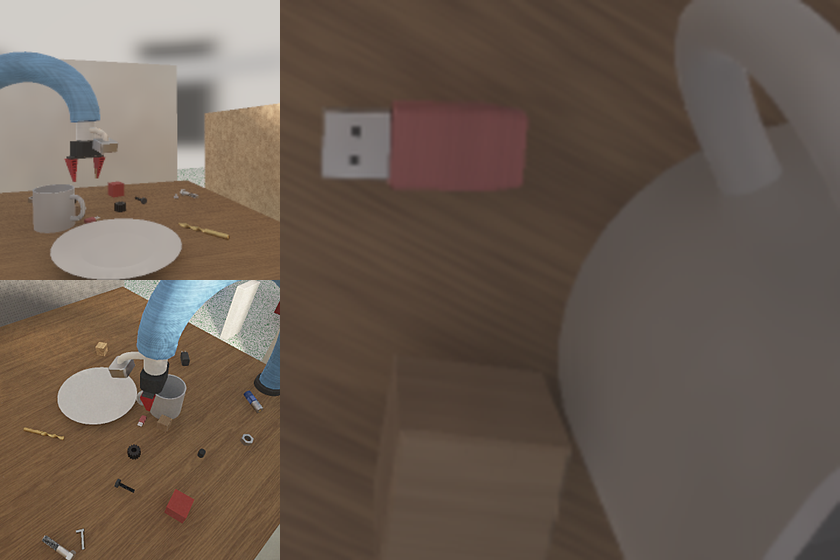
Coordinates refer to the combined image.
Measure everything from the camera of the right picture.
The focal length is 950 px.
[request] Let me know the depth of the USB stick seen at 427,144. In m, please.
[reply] approximately 0.162 m
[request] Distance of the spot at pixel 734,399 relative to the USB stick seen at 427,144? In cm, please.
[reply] approximately 6.8 cm
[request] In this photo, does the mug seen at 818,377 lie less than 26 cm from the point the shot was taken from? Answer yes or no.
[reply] yes
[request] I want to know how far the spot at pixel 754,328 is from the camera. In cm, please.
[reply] approximately 13.1 cm
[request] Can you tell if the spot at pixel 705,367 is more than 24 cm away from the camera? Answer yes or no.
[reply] no
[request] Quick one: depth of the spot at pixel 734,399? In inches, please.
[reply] approximately 4.9 in
